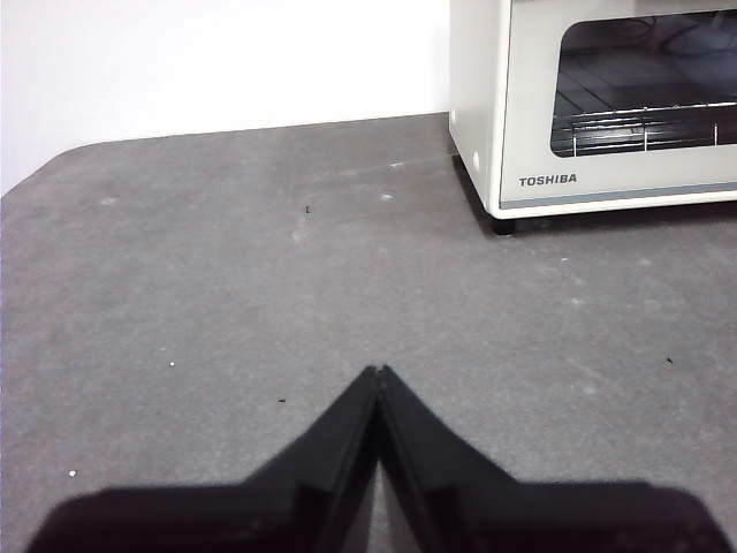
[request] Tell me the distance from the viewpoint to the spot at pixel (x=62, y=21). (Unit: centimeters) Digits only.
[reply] 63.5
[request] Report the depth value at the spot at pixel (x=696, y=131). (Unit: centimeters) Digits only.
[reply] 36.8
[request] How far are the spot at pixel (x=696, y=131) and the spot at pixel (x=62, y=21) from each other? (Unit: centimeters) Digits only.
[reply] 69.4
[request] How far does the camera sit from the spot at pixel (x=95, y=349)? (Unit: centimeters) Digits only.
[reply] 34.0
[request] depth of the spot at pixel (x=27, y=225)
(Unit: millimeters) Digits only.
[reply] 510
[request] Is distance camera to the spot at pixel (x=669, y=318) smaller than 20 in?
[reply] yep
